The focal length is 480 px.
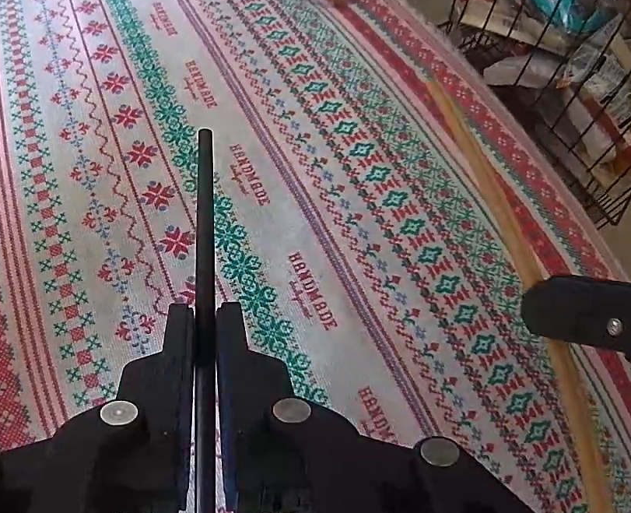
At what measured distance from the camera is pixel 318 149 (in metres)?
0.262

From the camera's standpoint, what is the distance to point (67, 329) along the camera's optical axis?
187 millimetres

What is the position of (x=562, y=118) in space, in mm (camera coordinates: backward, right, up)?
(-445, 269, 132)

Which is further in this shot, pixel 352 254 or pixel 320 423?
pixel 352 254

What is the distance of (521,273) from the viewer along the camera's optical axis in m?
0.247

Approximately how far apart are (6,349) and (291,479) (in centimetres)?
16.6

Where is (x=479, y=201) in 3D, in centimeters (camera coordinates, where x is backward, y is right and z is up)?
(-26.8, 9.7, 2.9)

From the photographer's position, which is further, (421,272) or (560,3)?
(560,3)

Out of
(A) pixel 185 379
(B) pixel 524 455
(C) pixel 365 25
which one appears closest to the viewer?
(A) pixel 185 379

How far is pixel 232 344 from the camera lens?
102 mm

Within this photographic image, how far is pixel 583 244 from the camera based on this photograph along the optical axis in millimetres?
264

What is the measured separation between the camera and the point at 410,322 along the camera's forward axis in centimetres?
22.5

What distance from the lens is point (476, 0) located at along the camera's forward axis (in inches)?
18.00

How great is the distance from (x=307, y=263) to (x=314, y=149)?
7.0 centimetres

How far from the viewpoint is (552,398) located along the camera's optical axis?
0.710ft

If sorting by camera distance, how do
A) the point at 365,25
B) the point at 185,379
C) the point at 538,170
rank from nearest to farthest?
the point at 185,379 → the point at 538,170 → the point at 365,25

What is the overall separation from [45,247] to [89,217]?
0.089 ft

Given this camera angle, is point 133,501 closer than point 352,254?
Yes

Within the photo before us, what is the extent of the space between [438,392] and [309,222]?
0.105 meters

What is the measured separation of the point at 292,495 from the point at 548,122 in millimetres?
504

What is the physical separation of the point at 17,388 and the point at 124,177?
11.9cm

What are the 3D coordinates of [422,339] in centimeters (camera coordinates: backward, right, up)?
(-22.3, 5.2, -4.0)

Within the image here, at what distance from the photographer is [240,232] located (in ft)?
0.749
